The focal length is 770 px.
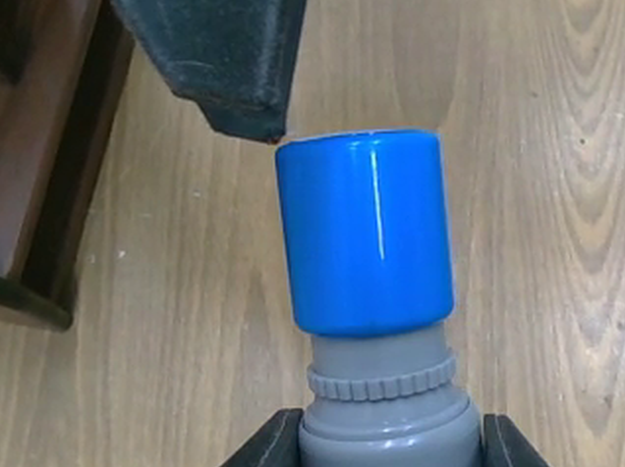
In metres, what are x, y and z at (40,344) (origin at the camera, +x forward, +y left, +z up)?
(0.313, 0.104, -0.044)

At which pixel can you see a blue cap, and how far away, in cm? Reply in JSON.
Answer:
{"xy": [364, 228], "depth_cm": 11.6}

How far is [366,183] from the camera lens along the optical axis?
11.6 centimetres

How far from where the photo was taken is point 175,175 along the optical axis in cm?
33.0

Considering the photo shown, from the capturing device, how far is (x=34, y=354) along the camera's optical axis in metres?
0.31

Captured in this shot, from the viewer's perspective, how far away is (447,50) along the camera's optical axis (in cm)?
33.8

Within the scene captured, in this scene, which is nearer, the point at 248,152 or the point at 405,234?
the point at 405,234

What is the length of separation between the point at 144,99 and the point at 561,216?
179 millimetres

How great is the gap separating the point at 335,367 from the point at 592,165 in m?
0.23

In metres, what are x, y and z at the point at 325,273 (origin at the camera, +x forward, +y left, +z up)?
(0.119, -0.002, -0.006)

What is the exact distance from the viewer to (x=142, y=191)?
0.33 m

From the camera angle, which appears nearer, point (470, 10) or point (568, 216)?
point (568, 216)

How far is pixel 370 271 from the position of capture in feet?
0.38

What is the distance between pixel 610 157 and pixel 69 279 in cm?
22.6

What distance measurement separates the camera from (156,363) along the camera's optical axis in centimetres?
30.7

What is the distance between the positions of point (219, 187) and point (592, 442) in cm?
18.2

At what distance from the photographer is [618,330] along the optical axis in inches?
11.58

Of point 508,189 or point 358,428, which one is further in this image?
point 508,189
